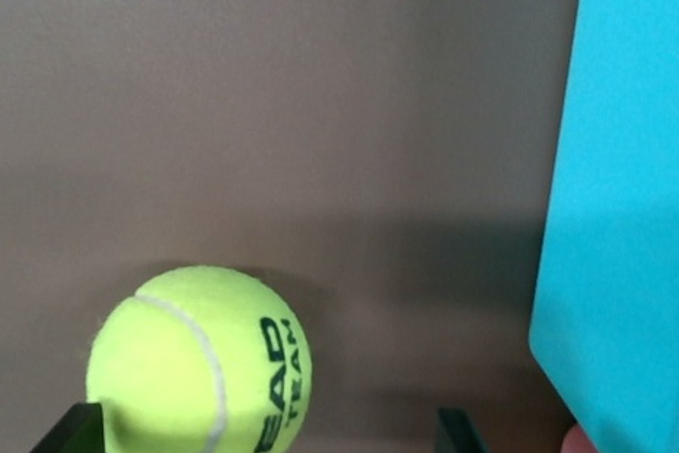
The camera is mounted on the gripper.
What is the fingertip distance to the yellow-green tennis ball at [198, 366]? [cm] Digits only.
3.1

